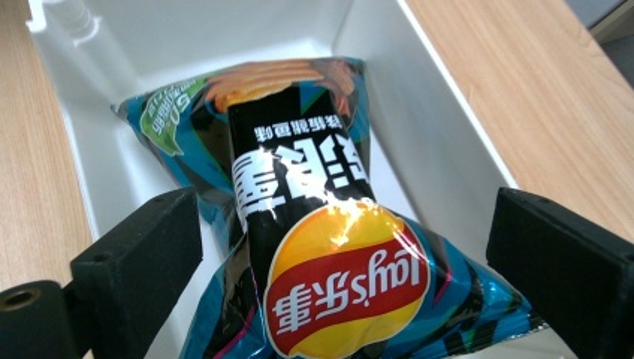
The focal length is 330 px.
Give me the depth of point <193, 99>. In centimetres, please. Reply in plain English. Along the camera's viewing axis, point <193, 99> is 14.7 cm out.
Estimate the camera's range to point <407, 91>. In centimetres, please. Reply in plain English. The distance from the camera to point <407, 91> is 21.0 cm.
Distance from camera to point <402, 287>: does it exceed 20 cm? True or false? false
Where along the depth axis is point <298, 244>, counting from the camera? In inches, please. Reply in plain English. Point <298, 244> lies at roughly 4.1 in from the camera.
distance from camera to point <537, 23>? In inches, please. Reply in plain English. In camera coordinates, point <537, 23> has a depth of 13.1 in.
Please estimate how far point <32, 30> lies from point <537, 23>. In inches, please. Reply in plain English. The Euclidean distance from point <32, 30> to point <537, 23> measures 16.3 in.
